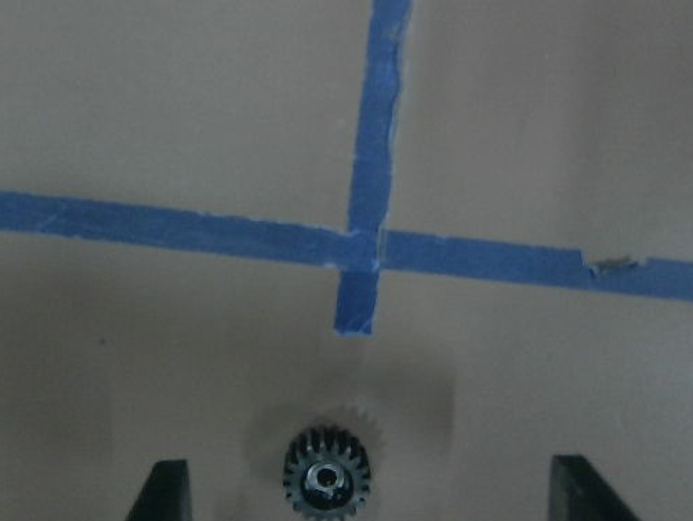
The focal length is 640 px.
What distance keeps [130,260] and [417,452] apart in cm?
8.9

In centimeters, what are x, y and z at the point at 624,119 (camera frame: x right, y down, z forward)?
(6.8, -3.4, 15.8)

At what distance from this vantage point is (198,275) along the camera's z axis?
160 mm

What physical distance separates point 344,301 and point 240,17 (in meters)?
0.074

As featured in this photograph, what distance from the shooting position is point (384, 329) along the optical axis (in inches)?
6.46

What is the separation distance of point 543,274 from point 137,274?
102 mm

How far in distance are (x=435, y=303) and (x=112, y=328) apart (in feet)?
0.270

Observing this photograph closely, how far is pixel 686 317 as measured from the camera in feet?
0.548

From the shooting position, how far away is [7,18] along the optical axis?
148 millimetres

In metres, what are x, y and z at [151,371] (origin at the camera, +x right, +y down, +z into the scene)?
(-0.050, 0.028, 0.163)

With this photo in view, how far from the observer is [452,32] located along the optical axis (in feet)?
0.503

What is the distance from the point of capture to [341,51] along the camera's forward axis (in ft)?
0.501

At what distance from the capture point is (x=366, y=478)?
0.164 m

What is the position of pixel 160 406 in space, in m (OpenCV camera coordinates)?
(-0.048, 0.038, 0.165)

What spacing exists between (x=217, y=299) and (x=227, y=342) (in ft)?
0.037

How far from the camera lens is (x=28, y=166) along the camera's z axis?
0.154 meters

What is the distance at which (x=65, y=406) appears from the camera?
0.537 feet

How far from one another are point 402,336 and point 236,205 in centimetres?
5.3
